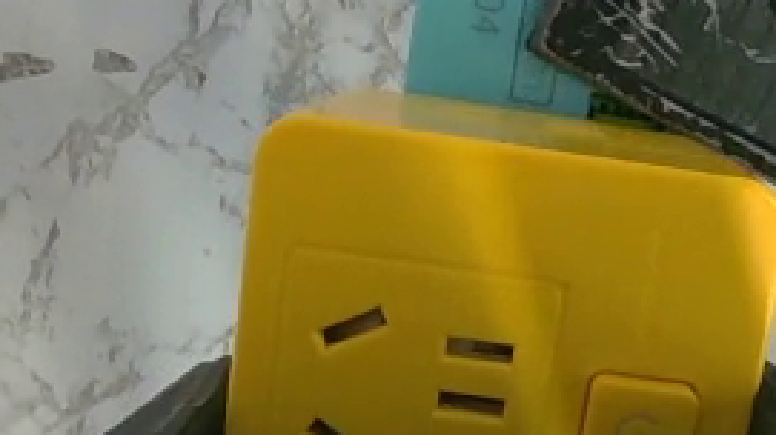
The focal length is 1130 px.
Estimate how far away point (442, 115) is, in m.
0.14
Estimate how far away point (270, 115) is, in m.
0.27
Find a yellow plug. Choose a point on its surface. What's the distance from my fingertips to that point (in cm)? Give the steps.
Where the fingertips would meet: at (482, 379), depth ≈ 14.9 cm
Yellow plug: at (508, 307), depth ≈ 12.1 cm
Forward = object depth - fingertip depth = 12.1 - 14.9 = -2.8 cm
Right of the fingertips ≈ 0.3 cm
Down from the fingertips ≈ -1.1 cm
Distance = √(forward² + right² + down²) = √((-2.8)² + 0.3² + (-1.1)²) = 3.0 cm
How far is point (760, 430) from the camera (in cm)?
12.1
